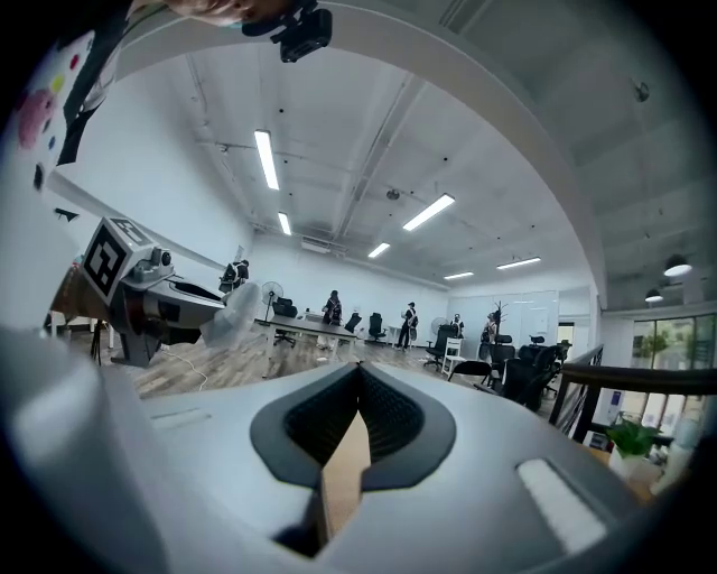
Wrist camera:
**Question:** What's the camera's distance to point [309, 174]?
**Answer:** I'd estimate 3.00 m.

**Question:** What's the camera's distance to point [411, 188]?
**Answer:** I'd estimate 3.18 m.

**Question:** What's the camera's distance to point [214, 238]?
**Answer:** I'd estimate 3.30 m.

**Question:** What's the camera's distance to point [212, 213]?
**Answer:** I'd estimate 2.96 m.

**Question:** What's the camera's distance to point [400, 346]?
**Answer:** I'd estimate 5.93 m.

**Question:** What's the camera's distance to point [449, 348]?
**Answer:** I'd estimate 3.78 m.

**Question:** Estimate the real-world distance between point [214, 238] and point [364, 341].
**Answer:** It's about 5.57 m.

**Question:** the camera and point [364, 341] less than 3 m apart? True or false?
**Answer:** false

